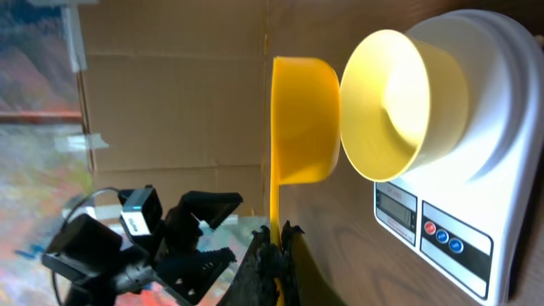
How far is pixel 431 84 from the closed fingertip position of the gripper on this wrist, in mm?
144

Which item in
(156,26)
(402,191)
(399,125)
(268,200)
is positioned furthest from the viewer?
(268,200)

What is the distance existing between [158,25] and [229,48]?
23.4 centimetres

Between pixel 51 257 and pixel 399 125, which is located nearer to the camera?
pixel 399 125

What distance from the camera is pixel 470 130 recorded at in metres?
0.190

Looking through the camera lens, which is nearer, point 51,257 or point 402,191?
point 402,191

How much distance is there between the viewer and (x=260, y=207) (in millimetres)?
1110

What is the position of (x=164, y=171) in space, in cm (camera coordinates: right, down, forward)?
(-37.6, 7.1, 98.7)

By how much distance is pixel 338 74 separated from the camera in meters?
0.454

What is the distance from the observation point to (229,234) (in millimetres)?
1103

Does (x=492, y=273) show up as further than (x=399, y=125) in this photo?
No

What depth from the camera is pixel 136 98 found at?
910mm

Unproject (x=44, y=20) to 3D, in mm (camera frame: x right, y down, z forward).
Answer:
(-668, -388, 812)

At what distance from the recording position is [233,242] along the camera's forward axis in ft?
3.663

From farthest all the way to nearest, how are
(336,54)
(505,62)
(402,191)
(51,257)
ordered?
(336,54) → (51,257) → (402,191) → (505,62)

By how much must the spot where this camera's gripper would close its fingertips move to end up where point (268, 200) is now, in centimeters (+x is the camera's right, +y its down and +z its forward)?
(-0.4, 15.2, 96.4)

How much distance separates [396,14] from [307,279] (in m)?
0.342

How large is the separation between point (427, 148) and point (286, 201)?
2.012 ft

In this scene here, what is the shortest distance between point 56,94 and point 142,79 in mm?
265

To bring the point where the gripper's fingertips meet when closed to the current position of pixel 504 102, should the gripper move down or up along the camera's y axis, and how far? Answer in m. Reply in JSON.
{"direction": "up", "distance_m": 0.065}

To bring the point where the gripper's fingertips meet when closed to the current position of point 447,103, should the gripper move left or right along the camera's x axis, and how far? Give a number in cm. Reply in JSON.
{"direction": "right", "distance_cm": 11.5}

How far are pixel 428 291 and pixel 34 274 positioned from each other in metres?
1.268

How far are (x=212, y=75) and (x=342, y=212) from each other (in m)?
0.684

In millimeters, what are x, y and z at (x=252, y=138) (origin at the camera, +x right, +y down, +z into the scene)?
(-64, -49, 1027)

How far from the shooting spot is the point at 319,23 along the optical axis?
0.523 m

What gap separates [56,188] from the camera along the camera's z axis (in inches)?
36.57

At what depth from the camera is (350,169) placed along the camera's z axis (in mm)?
425
